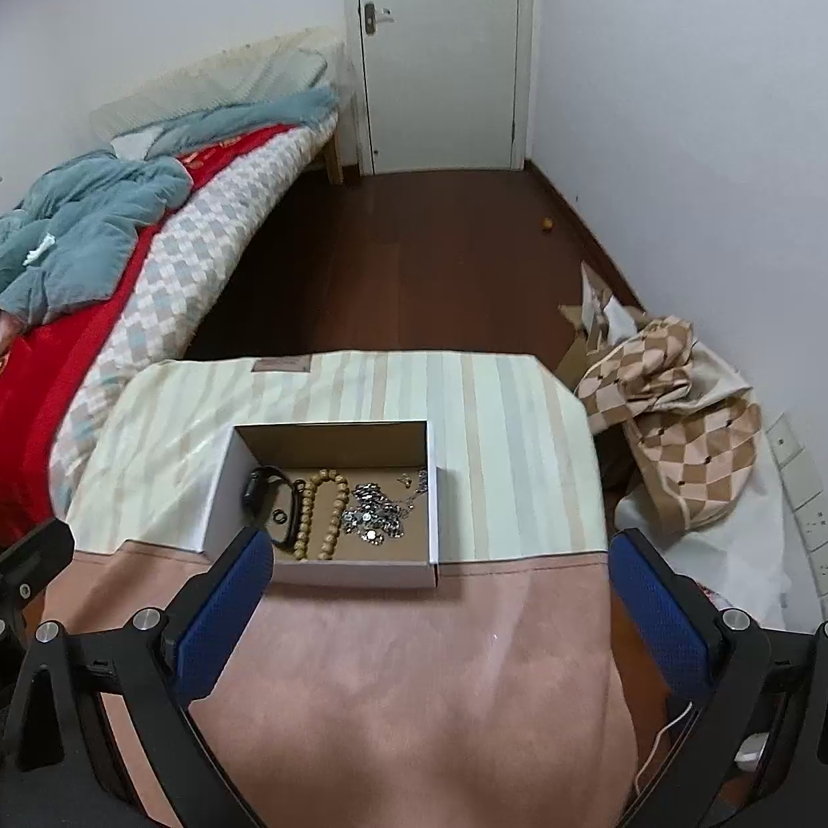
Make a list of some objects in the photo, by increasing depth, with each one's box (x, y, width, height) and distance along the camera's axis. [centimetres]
silver chain necklace: [341, 469, 87, 76]; 34.7 cm
white cardboard box: [193, 421, 246, 168]; 36.1 cm
wooden bead bracelet: [294, 469, 56, 92]; 36.3 cm
brown checkered cloth: [576, 317, 185, 215]; 65.2 cm

